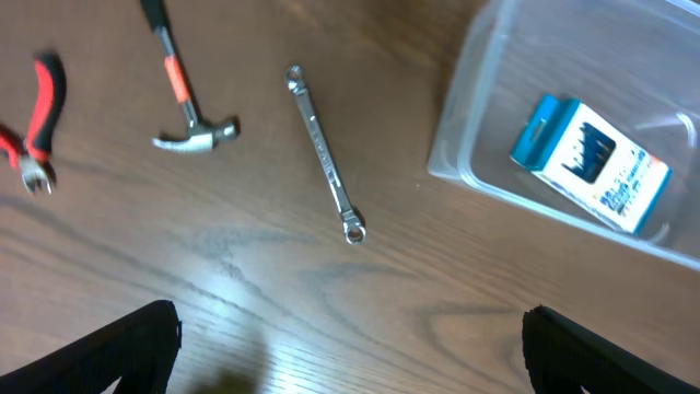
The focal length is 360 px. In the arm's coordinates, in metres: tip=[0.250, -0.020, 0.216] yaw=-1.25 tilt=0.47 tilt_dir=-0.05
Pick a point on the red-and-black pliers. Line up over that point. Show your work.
Red-and-black pliers: at (27, 153)
Where the gripper would land: (305, 229)
Offset right in the picture ≈ -0.222 m
Offset up in the picture ≈ 0.062 m
Picture right, in the arm's axes = (cos(yaw), sin(yaw)) = (cos(-1.25), sin(-1.25)) = (0.315, -0.949)
Picture up, in the arm's axes = (-sin(yaw), cos(yaw)) = (0.949, 0.315)
Move = offset right × picture right + offset up × picture up = -0.222 × (0.315, -0.949) + 0.062 × (0.949, 0.315) = (-0.011, 0.230) m
Goal = tip + move = (0.250, -0.020) + (-0.011, 0.230) = (0.239, 0.210) m
Length of the move = √((-0.011)² + 0.230²) = 0.230 m
Lined up already (within 0.02 m)? 0.230 ≥ 0.02, so no
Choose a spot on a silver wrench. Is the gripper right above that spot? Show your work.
Silver wrench: at (353, 228)
Where the gripper would land: (305, 229)
Offset right in the picture ≈ 0.043 m
Offset up in the picture ≈ 0.002 m
Picture right, in the arm's axes = (cos(yaw), sin(yaw)) = (cos(-1.25), sin(-1.25)) = (0.315, -0.949)
Picture up, in the arm's axes = (-sin(yaw), cos(yaw)) = (0.949, 0.315)
Move = offset right × picture right + offset up × picture up = 0.043 × (0.315, -0.949) + 0.002 × (0.949, 0.315) = (0.015, -0.040) m
Goal = tip + move = (0.250, -0.020) + (0.015, -0.040) = (0.265, -0.060) m
Length of the move = √(0.015² + (-0.040)²) = 0.043 m
Lined up (within 0.02 m)? 0.043 ≥ 0.02, so no
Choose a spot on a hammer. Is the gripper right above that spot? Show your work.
Hammer: at (205, 135)
Where the gripper would land: (305, 229)
Offset right in the picture ≈ -0.084 m
Offset up in the picture ≈ 0.081 m
Picture right, in the arm's axes = (cos(yaw), sin(yaw)) = (cos(-1.25), sin(-1.25)) = (0.315, -0.949)
Picture up, in the arm's axes = (-sin(yaw), cos(yaw)) = (0.949, 0.315)
Move = offset right × picture right + offset up × picture up = -0.084 × (0.315, -0.949) + 0.081 × (0.949, 0.315) = (0.050, 0.105) m
Goal = tip + move = (0.250, -0.020) + (0.050, 0.105) = (0.300, 0.085) m
Length of the move = √(0.050² + 0.105²) = 0.116 m
Lined up (within 0.02 m)? 0.116 ≥ 0.02, so no
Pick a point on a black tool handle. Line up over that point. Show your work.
Black tool handle: at (47, 61)
Where the gripper would land: (305, 229)
Offset right in the picture ≈ -0.204 m
Offset up in the picture ≈ 0.135 m
Picture right, in the arm's axes = (cos(yaw), sin(yaw)) = (cos(-1.25), sin(-1.25)) = (0.315, -0.949)
Picture up, in the arm's axes = (-sin(yaw), cos(yaw)) = (0.949, 0.315)
Move = offset right × picture right + offset up × picture up = -0.204 × (0.315, -0.949) + 0.135 × (0.949, 0.315) = (0.064, 0.236) m
Goal = tip + move = (0.250, -0.020) + (0.064, 0.236) = (0.314, 0.216) m
Length of the move = √(0.064² + 0.236²) = 0.245 m
Lined up already (within 0.02 m)? 0.245 ≥ 0.02, so no
